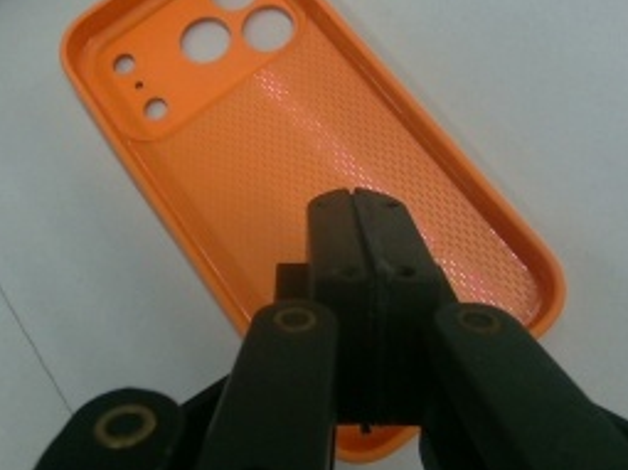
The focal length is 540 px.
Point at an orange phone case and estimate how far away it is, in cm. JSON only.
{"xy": [281, 124], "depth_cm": 16.1}
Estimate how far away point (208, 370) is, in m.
0.146
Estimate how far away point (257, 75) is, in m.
0.166
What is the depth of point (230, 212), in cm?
15.5
